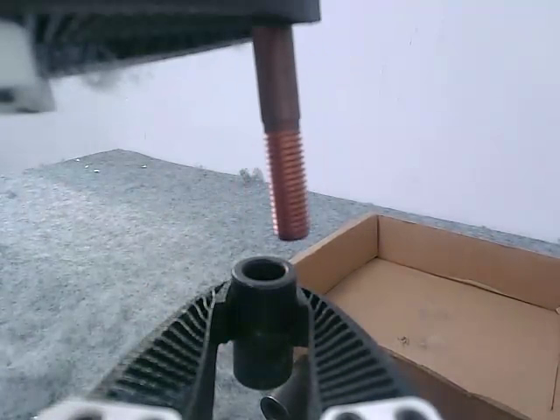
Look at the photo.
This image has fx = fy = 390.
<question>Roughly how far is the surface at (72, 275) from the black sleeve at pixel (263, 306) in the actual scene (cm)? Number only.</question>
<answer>23.9</answer>
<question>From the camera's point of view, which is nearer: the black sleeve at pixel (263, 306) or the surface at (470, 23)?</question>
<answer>black sleeve at pixel (263, 306)</answer>
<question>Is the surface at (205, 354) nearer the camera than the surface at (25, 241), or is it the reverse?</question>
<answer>surface at (205, 354)</answer>
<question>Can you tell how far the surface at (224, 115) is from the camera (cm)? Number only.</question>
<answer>52.8</answer>
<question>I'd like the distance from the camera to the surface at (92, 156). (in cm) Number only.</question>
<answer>61.0</answer>
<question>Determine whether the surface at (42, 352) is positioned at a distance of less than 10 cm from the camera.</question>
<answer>no</answer>
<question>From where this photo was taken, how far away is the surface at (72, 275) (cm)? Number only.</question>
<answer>29.0</answer>
